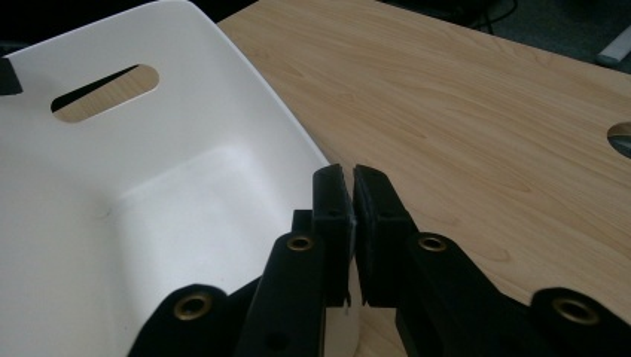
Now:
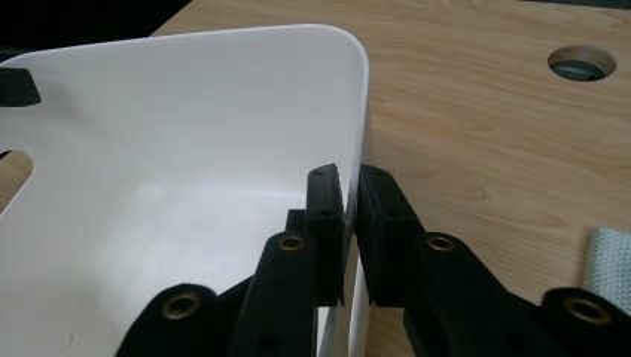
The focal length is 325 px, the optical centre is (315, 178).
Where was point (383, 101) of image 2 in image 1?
[422, 137]
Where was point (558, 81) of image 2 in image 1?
[614, 156]
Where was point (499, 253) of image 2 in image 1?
hidden
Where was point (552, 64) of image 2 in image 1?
[612, 137]
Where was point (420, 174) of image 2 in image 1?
[444, 220]
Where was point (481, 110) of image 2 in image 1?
[523, 169]
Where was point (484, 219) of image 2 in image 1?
[502, 283]
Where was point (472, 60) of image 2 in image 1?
[524, 115]
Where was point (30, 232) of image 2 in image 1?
[62, 189]
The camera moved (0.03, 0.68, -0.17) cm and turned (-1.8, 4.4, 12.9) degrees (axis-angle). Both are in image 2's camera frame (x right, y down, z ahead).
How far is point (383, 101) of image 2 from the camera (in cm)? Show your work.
Same point in image 1: (422, 137)
Lens distortion: small
With the camera's turn undone = (422, 137) rotated by (1.8, -4.4, -12.9) degrees = (383, 108)
Disparity in y = 108 - 101 = 7 px, too small to triangulate
Depth ≈ 31.7 cm
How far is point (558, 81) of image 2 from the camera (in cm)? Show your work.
Same point in image 1: (614, 156)
Lens distortion: small
With the camera's turn undone = (614, 156) rotated by (1.8, -4.4, -12.9) degrees = (560, 88)
Disparity in y = 88 - 81 = 7 px, too small to triangulate
Depth ≈ 28.3 cm
